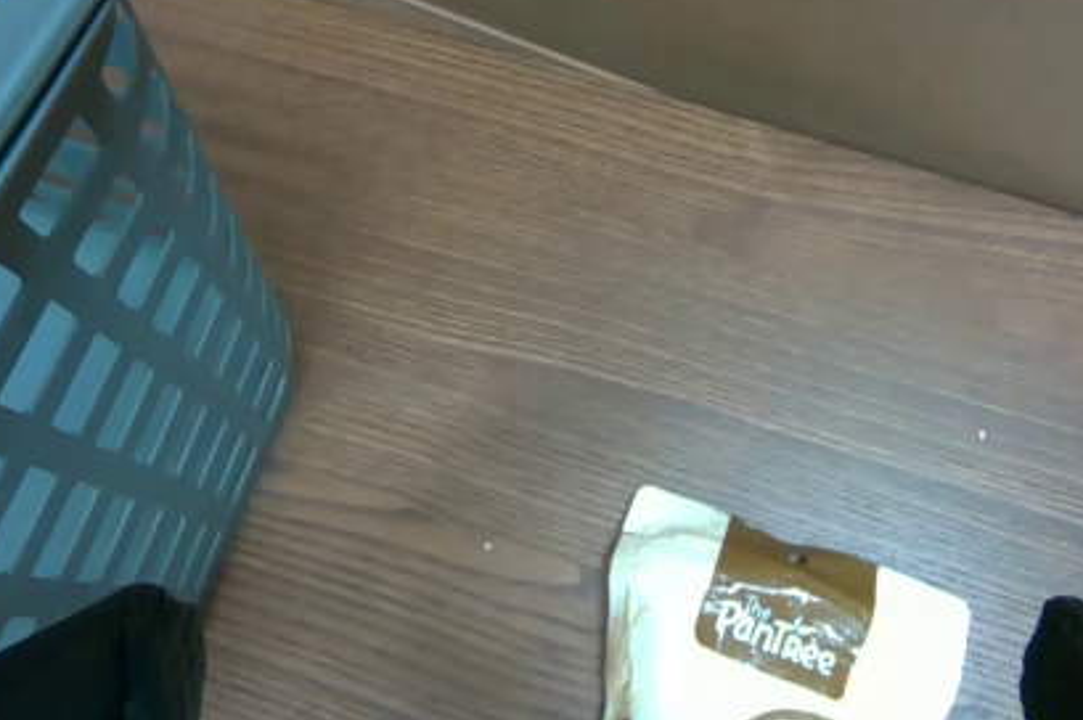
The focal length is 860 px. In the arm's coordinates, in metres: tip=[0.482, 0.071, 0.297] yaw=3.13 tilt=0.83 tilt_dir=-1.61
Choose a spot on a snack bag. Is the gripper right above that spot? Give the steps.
Snack bag: pixel (787, 649)
Spot straight below the gripper: (577, 664)
Offset right in the image ~ 0.088 m
Offset up in the image ~ 0.006 m
Image right, in the arm's axes = (cos(yaw), sin(yaw)) = (cos(3.13), sin(3.13)) = (-1.000, 0.012)
Image up, in the arm's axes = (-sin(yaw), cos(yaw)) = (-0.012, -1.000)
Move = offset right * image right + offset up * image up = 0.088 * (-1.000, 0.012) + 0.006 * (-0.012, -1.000) = (-0.088, -0.005) m
New position = tip + move = (0.482, 0.071) + (-0.088, -0.005) = (0.394, 0.066) m
Length of the move = sqrt((-0.088)**2 + (-0.005)**2) = 0.088 m
Lined up (within 0.02 m)? 0.088 >= 0.02, so no
